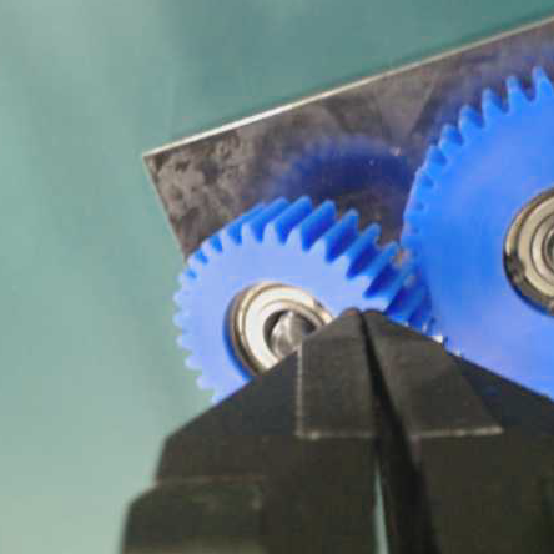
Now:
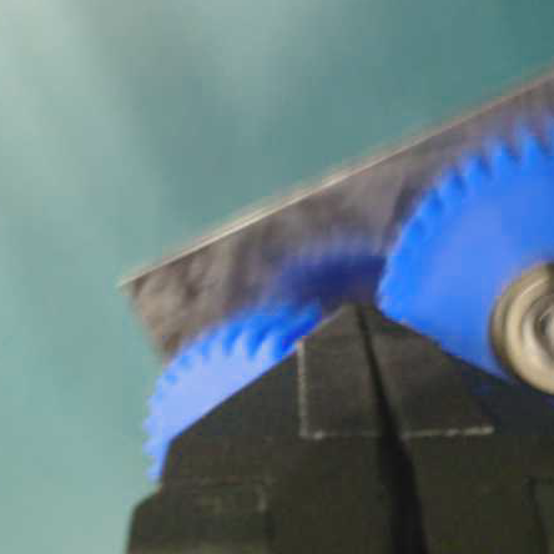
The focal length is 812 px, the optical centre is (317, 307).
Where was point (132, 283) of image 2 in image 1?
[155, 156]
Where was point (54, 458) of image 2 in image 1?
[48, 317]
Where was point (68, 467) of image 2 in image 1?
[61, 326]
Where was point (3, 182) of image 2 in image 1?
[26, 40]
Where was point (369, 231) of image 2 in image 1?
[393, 133]
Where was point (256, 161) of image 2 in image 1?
[285, 51]
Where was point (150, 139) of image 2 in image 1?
[182, 15]
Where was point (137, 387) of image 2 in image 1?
[139, 257]
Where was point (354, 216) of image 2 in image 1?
[381, 117]
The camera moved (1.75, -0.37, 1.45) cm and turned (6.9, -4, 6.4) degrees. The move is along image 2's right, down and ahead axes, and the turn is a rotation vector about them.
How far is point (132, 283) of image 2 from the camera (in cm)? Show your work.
In image 1: (155, 156)
Lens distortion: small
Without the rotation = (155, 156) rotated by (-6.9, 4, -6.4) degrees = (205, 272)
Shift in x = 205 - 132 = 73 px
Pixels from centre = 205 - 317 = -112 px
Depth = (focal length * move right - pixels from centre * move ahead) / shift = (812 * 1.75 - (-112) * 1.45) / 73 = (1421 - (-162.4)) / 73 = 1583.4 / 73 = 21.7 cm
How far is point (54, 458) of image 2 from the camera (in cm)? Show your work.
In image 1: (48, 317)
Lens distortion: small
Without the rotation = (48, 317) rotated by (-6.9, 4, -6.4) degrees = (115, 441)
Shift in x = 115 - 54 = 61 px
Pixels from centre = 115 - 317 = -202 px
Depth = (focal length * move right - pixels from centre * move ahead) / shift = (812 * 1.75 - (-202) * 1.45) / 61 = (1421 - (-292.9)) / 61 = 1713.9 / 61 = 28.1 cm
